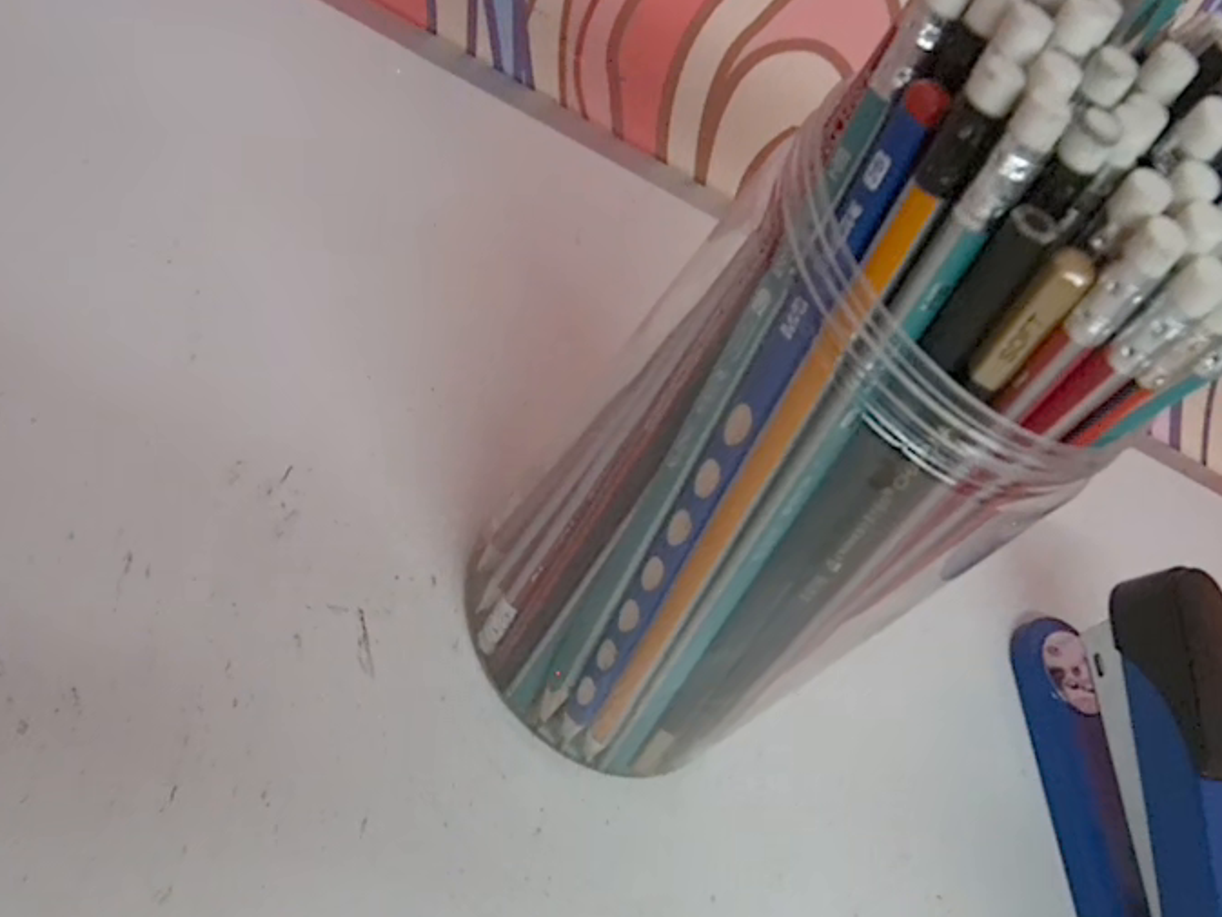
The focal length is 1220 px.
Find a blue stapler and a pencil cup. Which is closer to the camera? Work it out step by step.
Blue stapler: pixel (1139, 707), depth ~ 36.9 cm
Pencil cup: pixel (787, 480), depth ~ 22.9 cm
Comparison: 22.9 < 36.9
Answer: pencil cup
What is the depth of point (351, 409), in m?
0.33
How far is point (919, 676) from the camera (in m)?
0.39
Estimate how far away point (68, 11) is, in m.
0.34
